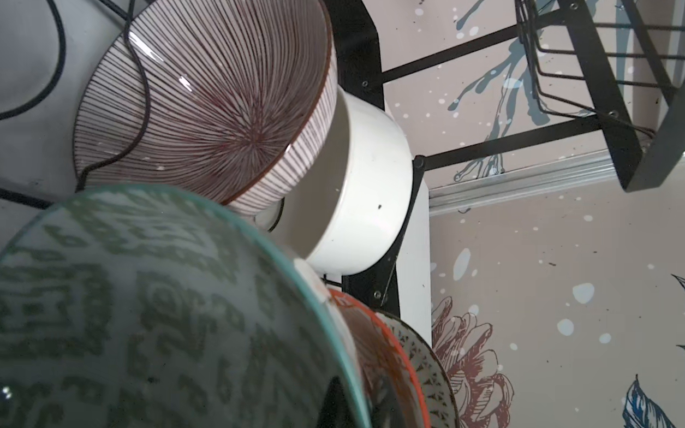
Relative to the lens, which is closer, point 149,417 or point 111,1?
point 149,417

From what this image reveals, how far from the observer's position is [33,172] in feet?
0.48

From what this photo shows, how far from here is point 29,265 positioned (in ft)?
0.35

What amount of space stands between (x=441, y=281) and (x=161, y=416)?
63.0 centimetres

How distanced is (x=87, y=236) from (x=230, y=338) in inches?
2.22

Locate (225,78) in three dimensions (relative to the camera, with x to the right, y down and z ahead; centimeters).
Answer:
(-5.5, -6.1, 17.4)

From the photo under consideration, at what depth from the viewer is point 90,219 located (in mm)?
103

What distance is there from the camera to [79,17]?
17.1 centimetres

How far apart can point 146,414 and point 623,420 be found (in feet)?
1.92

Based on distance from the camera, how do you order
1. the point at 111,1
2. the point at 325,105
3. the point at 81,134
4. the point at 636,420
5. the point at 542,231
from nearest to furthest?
1. the point at 325,105
2. the point at 81,134
3. the point at 111,1
4. the point at 636,420
5. the point at 542,231

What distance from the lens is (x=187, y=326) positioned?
5.52 inches

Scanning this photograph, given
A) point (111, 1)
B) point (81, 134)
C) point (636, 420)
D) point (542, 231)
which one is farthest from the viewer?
point (542, 231)

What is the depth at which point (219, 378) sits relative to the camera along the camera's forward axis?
5.54 inches

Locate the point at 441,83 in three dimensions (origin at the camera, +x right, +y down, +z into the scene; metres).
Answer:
(0.170, -0.209, 0.606)

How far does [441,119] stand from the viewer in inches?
26.07

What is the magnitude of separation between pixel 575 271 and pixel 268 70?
2.039 feet

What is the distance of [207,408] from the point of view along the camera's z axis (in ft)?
0.46

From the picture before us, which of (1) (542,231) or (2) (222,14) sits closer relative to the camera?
(2) (222,14)

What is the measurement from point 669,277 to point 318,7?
65.5cm

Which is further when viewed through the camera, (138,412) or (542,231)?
(542,231)

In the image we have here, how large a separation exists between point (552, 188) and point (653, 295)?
235mm

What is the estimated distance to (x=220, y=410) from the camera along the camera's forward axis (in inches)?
5.52

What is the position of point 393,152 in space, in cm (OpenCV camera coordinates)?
(2.7, -3.1, 19.3)
